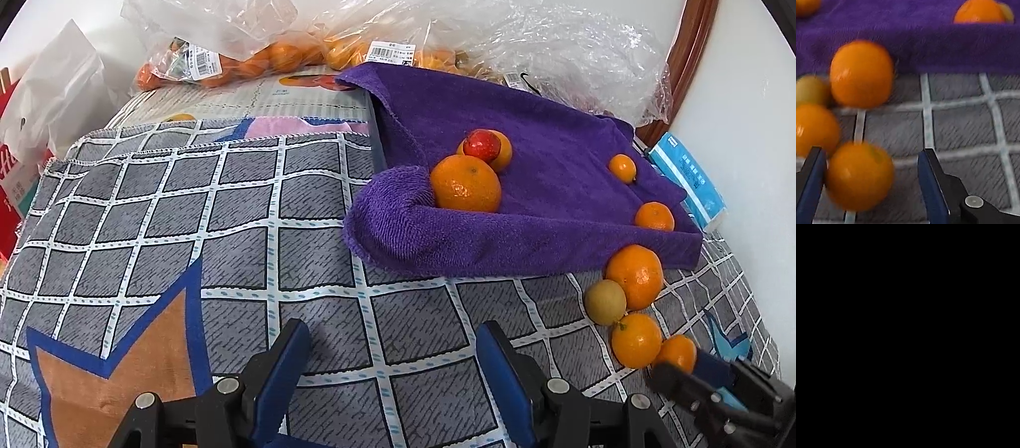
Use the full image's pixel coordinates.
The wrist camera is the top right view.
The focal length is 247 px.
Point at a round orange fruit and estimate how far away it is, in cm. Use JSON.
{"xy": [860, 176], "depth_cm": 9.8}
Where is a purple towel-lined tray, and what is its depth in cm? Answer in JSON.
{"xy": [908, 59], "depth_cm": 16.4}
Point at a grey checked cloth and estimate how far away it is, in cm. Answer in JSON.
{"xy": [1008, 115], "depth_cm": 13.5}
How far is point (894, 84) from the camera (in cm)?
16.9
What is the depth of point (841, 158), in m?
0.104
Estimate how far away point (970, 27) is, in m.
0.142
